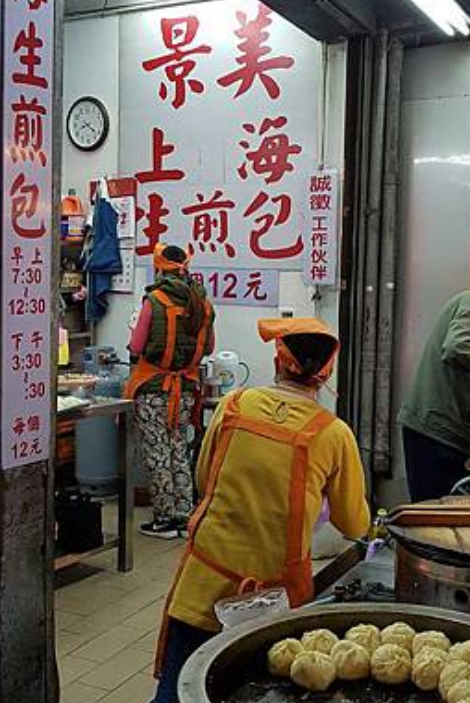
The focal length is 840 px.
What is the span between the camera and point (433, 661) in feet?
5.18

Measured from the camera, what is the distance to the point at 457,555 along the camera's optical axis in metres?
1.93

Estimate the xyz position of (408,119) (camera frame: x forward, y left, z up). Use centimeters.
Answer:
(642, -133, 179)

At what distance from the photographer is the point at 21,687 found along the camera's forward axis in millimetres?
3391

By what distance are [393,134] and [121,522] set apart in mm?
3491

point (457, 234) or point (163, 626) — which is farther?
point (457, 234)

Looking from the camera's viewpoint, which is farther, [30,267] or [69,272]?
[69,272]

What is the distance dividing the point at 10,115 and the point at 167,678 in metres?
2.05

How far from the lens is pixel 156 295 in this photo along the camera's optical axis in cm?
641

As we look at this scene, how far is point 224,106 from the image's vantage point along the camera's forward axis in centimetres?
712

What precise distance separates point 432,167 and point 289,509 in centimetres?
440

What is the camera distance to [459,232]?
629 centimetres

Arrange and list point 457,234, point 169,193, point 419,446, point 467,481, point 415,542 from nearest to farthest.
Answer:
point 415,542 < point 467,481 < point 419,446 < point 457,234 < point 169,193

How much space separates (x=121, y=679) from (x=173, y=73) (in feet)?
16.8

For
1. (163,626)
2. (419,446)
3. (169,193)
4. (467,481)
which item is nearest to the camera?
(163,626)

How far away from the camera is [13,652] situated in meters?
3.34

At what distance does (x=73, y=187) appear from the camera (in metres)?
8.15

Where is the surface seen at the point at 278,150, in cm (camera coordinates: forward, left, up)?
(687, -36, 164)

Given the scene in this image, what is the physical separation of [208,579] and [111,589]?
3.17 m

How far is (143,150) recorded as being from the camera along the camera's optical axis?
25.0 feet

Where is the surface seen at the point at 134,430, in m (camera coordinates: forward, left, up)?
(6.29, 0.74, -0.58)

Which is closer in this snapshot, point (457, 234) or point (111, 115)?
point (457, 234)

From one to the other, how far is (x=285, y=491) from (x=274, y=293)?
4.49 m
